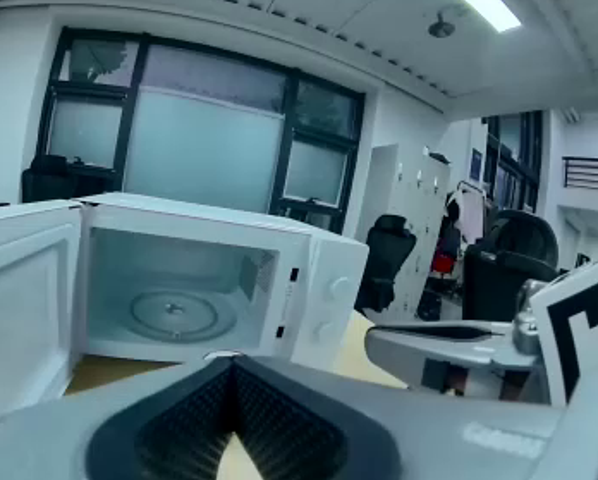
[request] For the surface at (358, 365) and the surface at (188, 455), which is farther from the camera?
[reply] the surface at (358, 365)
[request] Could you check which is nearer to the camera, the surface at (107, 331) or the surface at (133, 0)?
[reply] the surface at (107, 331)
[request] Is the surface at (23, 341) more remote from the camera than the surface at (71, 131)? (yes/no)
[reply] no
